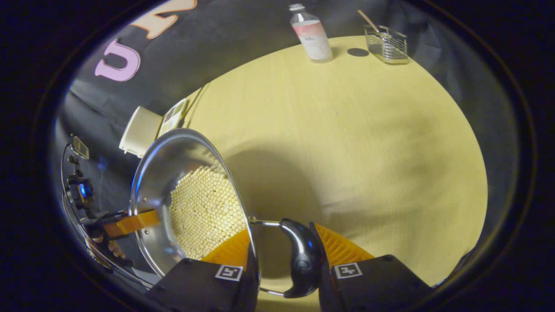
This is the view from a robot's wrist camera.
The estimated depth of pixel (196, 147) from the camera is 19 centimeters.
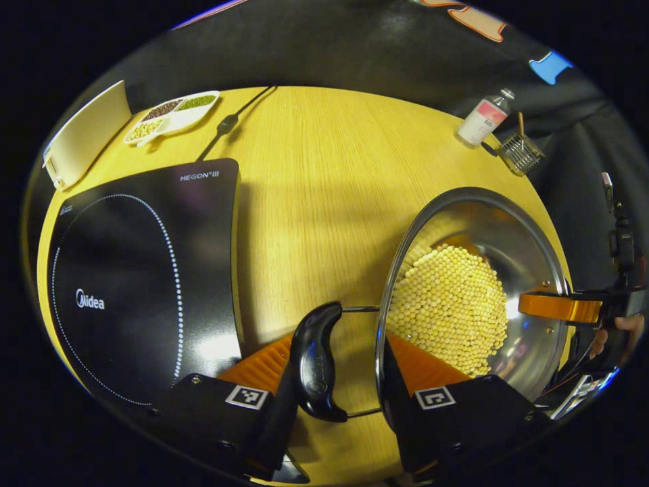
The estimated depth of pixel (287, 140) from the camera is 23 centimeters.
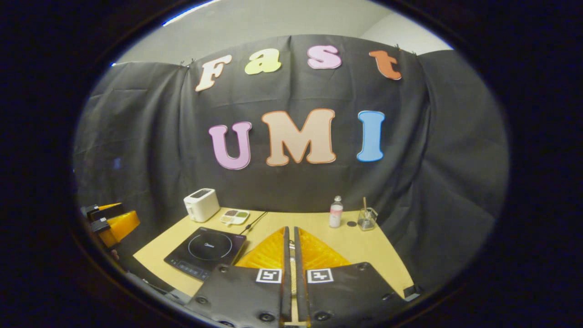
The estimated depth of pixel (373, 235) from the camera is 55 centimeters.
